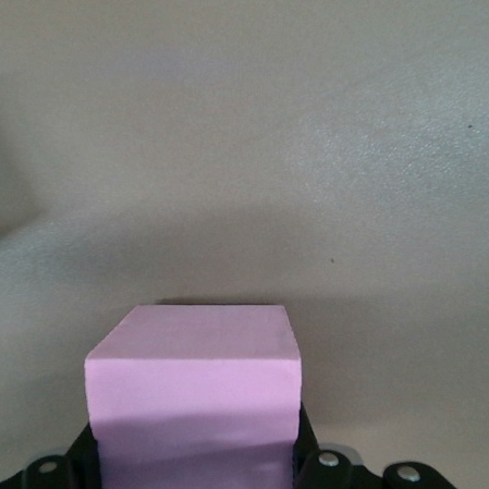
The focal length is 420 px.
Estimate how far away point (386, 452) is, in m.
0.19
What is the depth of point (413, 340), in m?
0.18
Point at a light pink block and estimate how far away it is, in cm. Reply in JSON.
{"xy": [192, 386], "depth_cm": 11.7}
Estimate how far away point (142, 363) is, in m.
0.12
